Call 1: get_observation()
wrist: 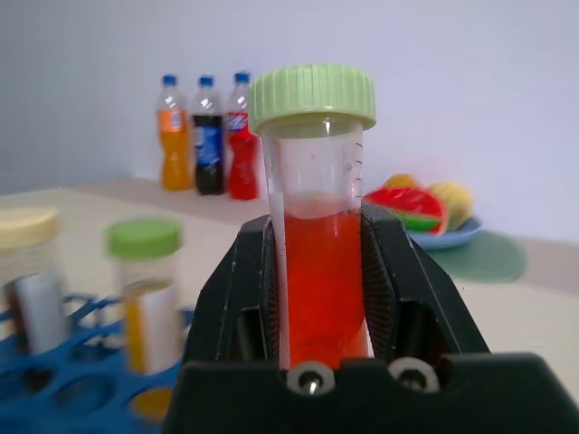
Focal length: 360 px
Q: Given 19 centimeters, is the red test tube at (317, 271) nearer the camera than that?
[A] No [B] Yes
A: [B]
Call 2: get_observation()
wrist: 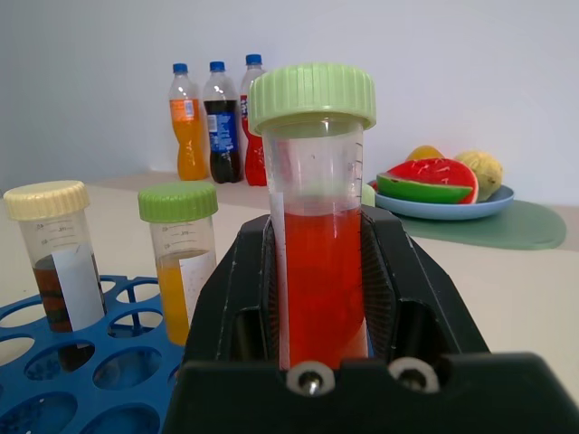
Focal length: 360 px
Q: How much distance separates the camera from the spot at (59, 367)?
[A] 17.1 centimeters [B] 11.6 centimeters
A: [A]
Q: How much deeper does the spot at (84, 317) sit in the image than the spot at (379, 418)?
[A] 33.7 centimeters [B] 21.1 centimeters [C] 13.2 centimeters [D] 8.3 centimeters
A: [C]
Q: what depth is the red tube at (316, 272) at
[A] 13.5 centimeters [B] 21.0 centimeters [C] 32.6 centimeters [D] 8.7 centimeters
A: [D]
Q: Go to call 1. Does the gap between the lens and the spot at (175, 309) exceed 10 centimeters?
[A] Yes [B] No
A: [A]
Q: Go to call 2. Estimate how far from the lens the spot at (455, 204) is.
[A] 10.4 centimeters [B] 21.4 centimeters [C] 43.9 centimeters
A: [C]
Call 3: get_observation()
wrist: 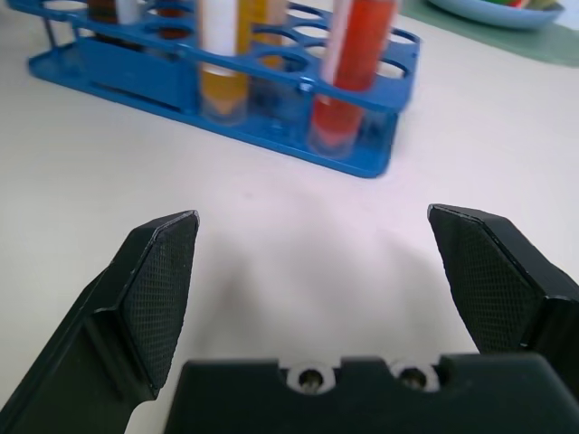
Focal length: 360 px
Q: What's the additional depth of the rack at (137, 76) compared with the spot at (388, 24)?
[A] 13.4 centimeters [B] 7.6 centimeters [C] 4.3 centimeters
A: [C]
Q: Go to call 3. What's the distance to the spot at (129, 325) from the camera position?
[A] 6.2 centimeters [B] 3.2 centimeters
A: [A]
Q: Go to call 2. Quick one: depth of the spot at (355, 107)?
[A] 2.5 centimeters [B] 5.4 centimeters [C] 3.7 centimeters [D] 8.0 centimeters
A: [D]
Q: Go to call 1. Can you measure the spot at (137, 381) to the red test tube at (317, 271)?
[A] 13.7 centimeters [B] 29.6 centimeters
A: [A]
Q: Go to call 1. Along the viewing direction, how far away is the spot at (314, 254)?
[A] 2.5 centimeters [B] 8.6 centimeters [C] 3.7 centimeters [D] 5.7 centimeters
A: [B]
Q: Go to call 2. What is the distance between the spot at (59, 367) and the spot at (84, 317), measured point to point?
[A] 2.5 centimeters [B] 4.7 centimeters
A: [A]
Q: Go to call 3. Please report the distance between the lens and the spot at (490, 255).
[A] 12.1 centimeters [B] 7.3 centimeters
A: [B]
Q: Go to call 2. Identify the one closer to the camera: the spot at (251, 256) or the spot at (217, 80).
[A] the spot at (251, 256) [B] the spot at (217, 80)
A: [A]
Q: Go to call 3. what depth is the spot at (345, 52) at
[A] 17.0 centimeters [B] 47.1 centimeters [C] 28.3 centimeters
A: [A]
